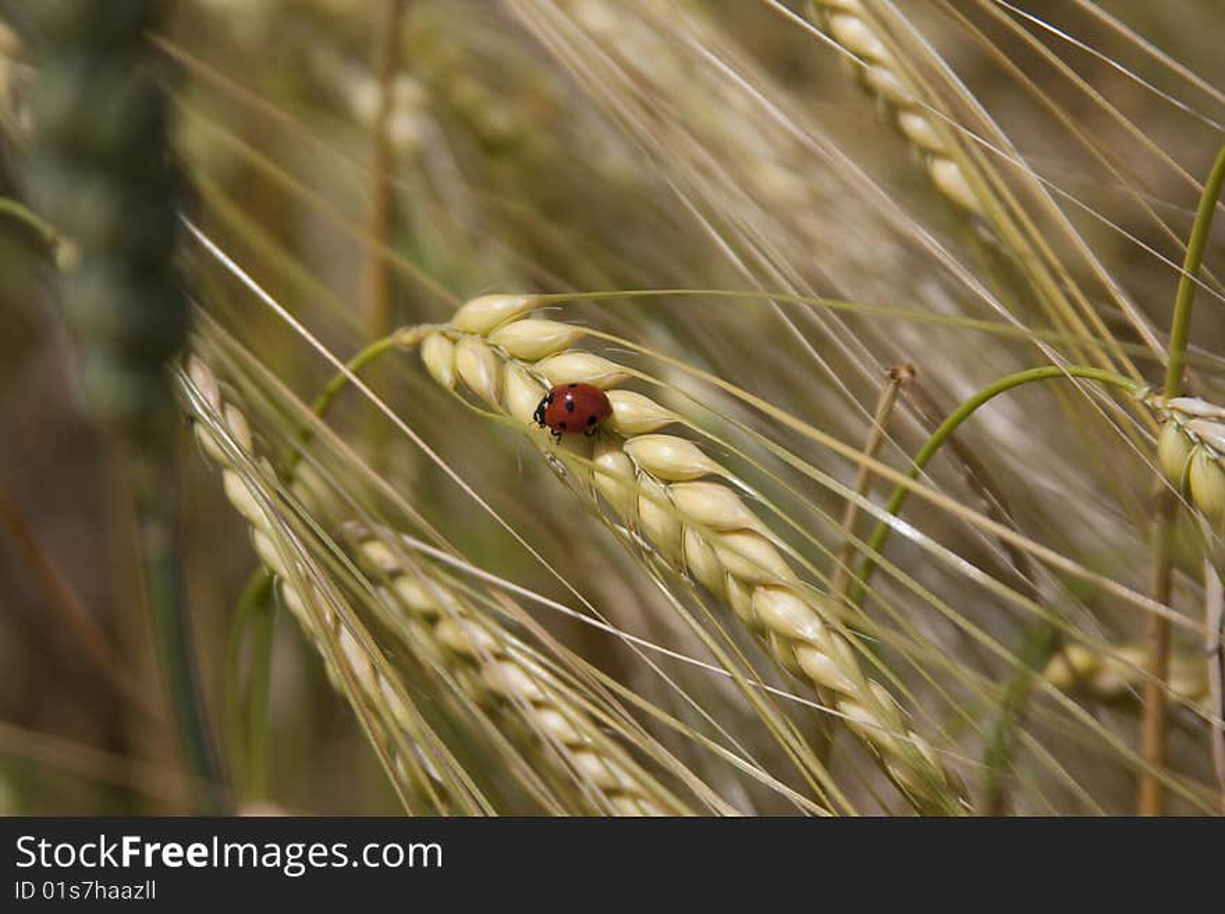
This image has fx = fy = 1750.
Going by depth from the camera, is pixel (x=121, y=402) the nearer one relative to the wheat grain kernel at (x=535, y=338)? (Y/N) Y.
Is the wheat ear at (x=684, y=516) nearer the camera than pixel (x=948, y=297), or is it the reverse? wheat ear at (x=684, y=516)
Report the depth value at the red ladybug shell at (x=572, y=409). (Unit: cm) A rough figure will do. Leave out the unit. 16
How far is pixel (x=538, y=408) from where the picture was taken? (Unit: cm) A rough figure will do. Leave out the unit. 16
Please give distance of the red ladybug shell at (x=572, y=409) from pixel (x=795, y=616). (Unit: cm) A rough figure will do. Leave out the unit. 3
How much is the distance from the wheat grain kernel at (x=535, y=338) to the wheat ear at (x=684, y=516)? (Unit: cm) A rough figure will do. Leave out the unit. 2
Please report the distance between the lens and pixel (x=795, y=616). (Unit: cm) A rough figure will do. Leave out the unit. 15
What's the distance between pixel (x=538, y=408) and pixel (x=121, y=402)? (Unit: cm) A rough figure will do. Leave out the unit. 4
